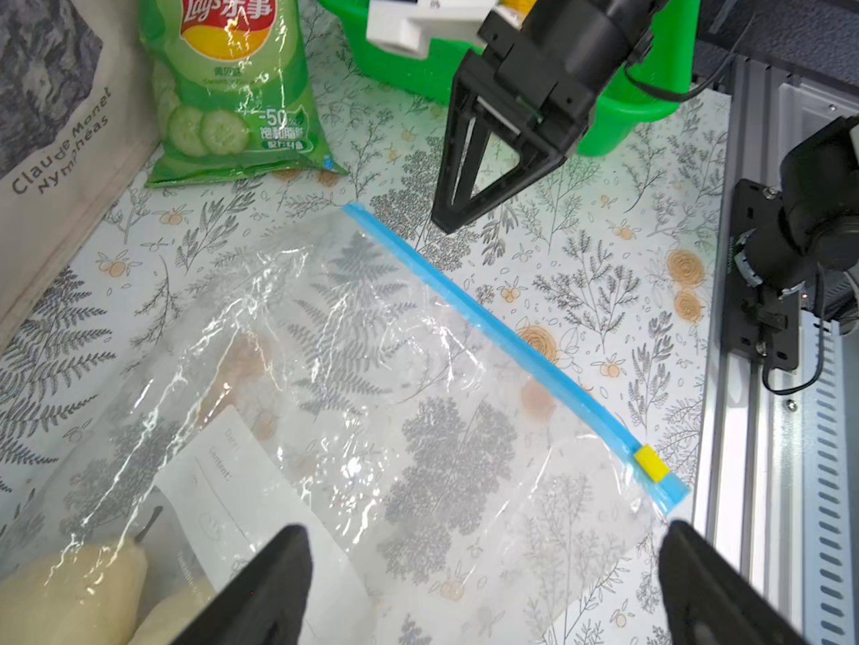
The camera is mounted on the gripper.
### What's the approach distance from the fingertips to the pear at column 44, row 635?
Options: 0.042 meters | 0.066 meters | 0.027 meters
0.066 meters

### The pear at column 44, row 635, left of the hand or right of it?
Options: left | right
left

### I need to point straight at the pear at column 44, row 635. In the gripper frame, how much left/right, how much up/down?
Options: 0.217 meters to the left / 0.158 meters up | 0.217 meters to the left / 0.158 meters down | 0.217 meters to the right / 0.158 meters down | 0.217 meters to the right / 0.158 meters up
0.217 meters to the left / 0.158 meters down

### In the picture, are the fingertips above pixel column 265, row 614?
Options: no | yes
yes

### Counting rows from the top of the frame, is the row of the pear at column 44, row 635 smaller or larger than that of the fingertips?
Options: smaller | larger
larger

